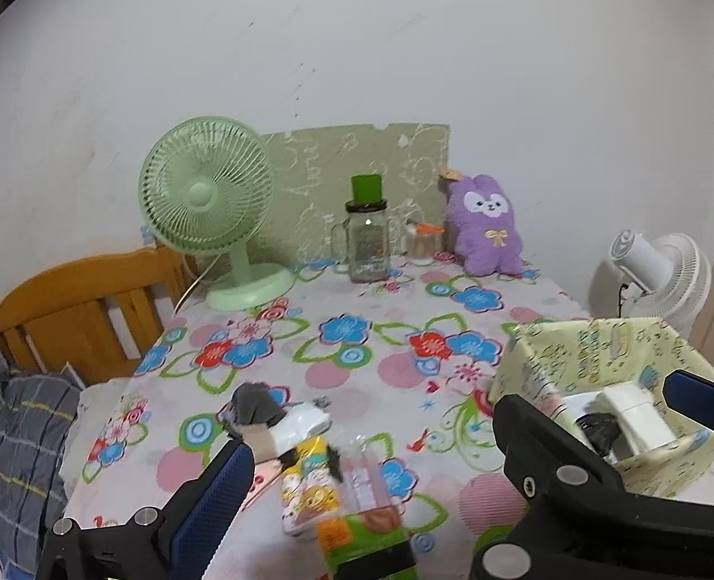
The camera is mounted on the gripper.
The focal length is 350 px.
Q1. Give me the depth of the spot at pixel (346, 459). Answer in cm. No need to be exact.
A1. The camera is 25 cm from the spot at pixel (346, 459).

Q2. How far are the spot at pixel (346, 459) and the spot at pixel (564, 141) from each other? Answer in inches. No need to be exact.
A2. It's about 31 in.

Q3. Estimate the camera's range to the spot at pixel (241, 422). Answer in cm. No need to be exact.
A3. Depth: 28 cm.

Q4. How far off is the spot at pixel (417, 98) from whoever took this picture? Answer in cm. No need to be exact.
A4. It's roughly 61 cm from the lens.

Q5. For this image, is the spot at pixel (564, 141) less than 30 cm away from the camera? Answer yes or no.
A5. no

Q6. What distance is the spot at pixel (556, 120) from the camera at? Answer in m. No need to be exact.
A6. 0.62 m or so.

